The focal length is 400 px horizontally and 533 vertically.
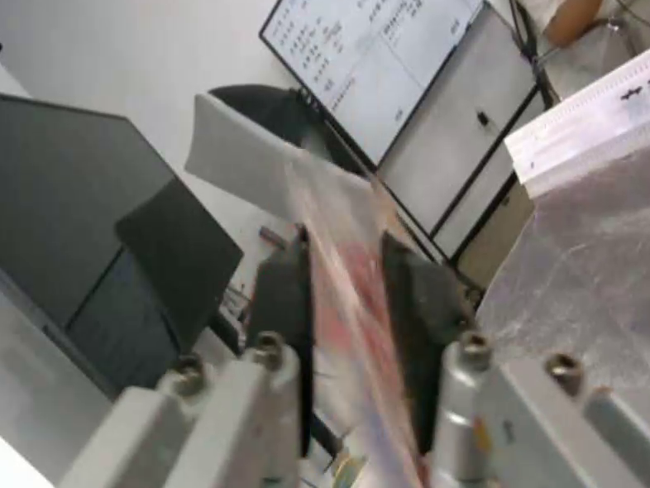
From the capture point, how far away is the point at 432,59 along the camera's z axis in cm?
272.5

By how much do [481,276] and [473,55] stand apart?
1.19m

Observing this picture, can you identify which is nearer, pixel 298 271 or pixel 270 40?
pixel 298 271

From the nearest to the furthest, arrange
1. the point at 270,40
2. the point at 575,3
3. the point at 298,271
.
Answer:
the point at 298,271
the point at 575,3
the point at 270,40

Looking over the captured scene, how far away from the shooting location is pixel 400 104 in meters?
2.75

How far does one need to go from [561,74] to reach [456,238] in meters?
1.43

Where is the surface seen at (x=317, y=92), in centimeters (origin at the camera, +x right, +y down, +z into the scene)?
(-5.5, -76.7, 274.1)

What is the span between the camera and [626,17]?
56.67 inches

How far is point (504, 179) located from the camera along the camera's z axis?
2997 millimetres

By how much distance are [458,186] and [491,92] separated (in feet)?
1.80

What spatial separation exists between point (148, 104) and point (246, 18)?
0.85 metres

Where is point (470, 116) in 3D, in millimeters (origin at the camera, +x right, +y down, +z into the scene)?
(1053, -695, 2975)

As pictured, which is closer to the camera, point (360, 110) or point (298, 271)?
point (298, 271)

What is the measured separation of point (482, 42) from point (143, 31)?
2394mm

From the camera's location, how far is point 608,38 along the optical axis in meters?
1.48

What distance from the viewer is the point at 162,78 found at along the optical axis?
2858mm

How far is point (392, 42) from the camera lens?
271.0cm

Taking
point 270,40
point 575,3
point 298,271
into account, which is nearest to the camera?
point 298,271

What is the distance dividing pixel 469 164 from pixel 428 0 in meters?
0.91

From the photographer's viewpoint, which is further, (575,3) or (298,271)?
(575,3)

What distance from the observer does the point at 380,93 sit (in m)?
2.74

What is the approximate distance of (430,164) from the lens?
300.2 cm

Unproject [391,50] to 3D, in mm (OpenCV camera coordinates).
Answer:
(441, -962, 2716)
